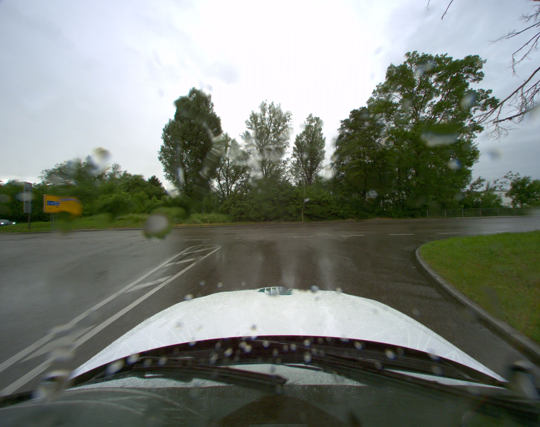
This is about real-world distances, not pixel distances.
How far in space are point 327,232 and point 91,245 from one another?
13.4m

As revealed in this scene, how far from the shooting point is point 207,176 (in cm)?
3594

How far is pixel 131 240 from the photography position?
39.9 ft

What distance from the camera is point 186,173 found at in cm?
3436

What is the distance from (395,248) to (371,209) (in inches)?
794

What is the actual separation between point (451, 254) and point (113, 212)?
126ft

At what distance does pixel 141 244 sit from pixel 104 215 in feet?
88.5

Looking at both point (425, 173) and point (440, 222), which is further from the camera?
point (425, 173)

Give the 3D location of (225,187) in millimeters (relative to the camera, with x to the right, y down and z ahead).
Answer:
(-9884, -5044, 41211)

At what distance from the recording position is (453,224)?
16502 millimetres

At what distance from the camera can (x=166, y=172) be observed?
3572cm

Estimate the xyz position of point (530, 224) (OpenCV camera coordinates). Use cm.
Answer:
(647, 29, 509)

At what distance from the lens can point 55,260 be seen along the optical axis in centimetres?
687

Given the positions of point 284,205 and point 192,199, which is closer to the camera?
point 284,205

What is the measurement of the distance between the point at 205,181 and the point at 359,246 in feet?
106

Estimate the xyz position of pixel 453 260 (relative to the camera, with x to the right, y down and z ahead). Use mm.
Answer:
(4763, 1264, 5350)

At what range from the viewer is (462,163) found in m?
24.2

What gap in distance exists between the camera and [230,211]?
25.5 meters

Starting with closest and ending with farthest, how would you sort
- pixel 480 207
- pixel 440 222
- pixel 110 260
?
pixel 110 260, pixel 440 222, pixel 480 207

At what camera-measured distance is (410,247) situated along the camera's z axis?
8.10 metres

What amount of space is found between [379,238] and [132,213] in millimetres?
33548

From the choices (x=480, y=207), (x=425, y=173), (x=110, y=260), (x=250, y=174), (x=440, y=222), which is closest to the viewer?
(x=110, y=260)

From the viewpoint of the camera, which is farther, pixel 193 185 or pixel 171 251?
pixel 193 185
